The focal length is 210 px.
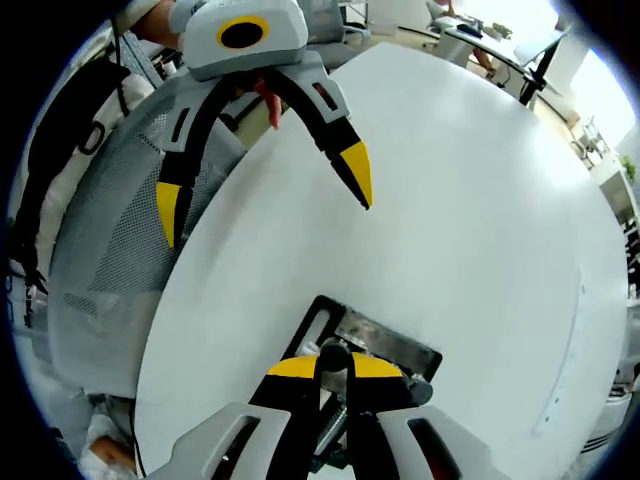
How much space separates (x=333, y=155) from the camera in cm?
13.6

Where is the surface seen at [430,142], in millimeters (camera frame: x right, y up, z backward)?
(139, 155, -240)

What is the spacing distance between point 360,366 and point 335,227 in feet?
0.485

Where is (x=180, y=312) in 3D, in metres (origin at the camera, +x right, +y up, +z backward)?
(-0.177, -0.069, -0.201)

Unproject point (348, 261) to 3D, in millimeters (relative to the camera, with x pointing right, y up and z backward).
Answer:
(18, -7, -205)

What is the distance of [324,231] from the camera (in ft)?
0.703

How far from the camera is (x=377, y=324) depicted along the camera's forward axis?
0.149 metres

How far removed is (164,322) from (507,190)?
498mm

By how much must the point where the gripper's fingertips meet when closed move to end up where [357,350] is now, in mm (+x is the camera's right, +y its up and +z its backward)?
(16, -7, -16)

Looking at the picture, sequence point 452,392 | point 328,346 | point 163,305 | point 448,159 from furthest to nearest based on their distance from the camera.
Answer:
point 448,159 → point 163,305 → point 452,392 → point 328,346

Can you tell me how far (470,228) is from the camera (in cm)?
20.6

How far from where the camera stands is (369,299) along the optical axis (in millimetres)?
194

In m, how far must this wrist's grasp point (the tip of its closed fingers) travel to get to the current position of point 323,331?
0.063

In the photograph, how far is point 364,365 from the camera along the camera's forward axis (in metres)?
0.092

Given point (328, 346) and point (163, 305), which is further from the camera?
point (163, 305)

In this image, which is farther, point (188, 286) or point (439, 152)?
point (439, 152)

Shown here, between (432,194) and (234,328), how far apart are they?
26.2 cm

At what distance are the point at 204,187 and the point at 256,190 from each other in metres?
0.090

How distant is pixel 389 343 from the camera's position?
14.2cm

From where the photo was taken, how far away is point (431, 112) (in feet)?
0.849

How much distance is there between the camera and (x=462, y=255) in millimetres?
198

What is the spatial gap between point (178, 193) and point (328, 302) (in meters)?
0.153

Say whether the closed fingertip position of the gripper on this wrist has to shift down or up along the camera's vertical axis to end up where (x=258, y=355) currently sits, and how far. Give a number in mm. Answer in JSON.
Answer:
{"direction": "down", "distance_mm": 38}

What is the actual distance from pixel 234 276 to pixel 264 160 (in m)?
0.150

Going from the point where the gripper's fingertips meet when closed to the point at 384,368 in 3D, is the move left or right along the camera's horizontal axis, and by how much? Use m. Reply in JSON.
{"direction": "right", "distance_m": 0.021}

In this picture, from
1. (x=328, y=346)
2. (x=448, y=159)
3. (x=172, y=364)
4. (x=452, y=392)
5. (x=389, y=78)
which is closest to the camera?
(x=328, y=346)
